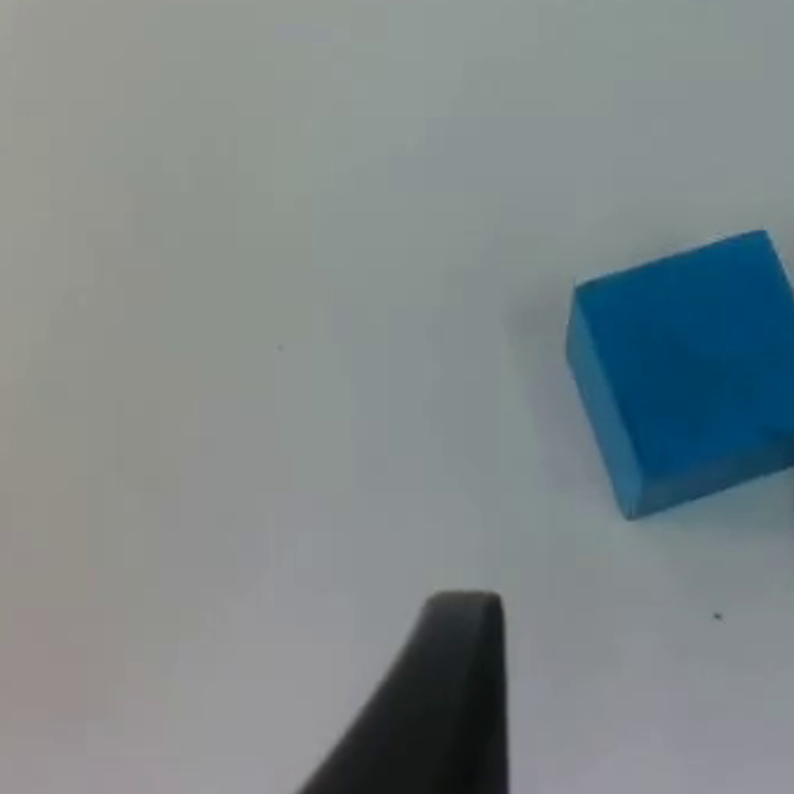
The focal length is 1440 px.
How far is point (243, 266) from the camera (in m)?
0.387
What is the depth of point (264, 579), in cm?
35.6
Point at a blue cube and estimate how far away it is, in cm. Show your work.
Position in the image: (708, 395)
Edge pixels: (663, 259), (737, 482)
Apparent size = √((737 - 663)² + (482 - 259)²) = 235 px
Real size ≈ 5.7 cm
Distance = focal length · real size / apparent size = 1440 · 5.7 / 235 = 34.9 cm
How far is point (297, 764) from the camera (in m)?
0.340
